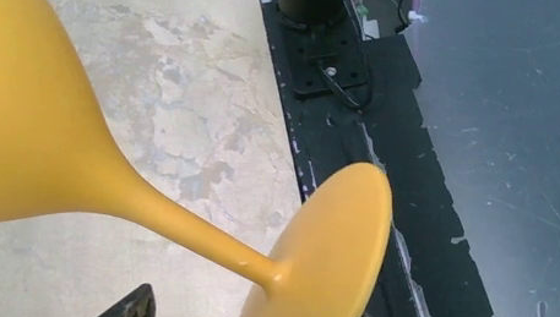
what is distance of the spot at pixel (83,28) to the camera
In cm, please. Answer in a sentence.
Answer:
The spot at pixel (83,28) sits about 55.2 cm away.
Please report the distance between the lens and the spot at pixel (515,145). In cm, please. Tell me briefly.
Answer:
Depth: 43.3 cm.
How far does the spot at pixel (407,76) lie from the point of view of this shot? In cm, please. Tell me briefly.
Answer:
Approximately 47.7 cm.
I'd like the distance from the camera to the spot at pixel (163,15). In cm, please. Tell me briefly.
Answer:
55.5 cm, roughly.
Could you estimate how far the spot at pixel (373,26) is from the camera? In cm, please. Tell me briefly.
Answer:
51.5 cm, roughly.
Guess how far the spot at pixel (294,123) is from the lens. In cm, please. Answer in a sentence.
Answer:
The camera is 46.4 cm from the spot at pixel (294,123).
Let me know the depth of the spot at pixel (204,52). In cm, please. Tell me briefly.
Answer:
Estimated at 52.2 cm.
